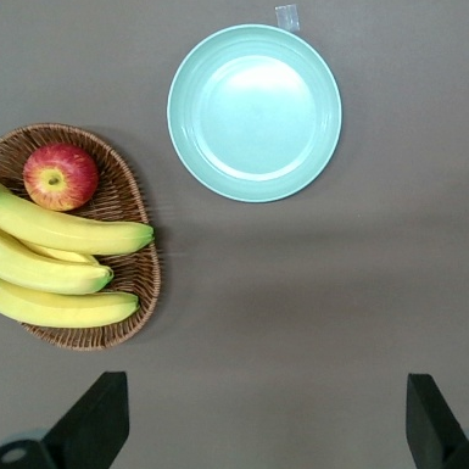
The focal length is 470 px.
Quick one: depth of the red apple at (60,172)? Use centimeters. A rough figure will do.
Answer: 51 cm from the camera.
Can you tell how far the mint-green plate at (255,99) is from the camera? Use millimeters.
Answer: Roughly 545 mm from the viewpoint.
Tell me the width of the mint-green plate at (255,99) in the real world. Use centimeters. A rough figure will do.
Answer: roughly 20 cm
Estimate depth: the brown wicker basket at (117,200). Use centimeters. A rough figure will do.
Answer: Somewhere near 56 cm.
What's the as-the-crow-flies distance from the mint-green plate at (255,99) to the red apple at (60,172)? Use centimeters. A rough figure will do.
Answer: approx 23 cm
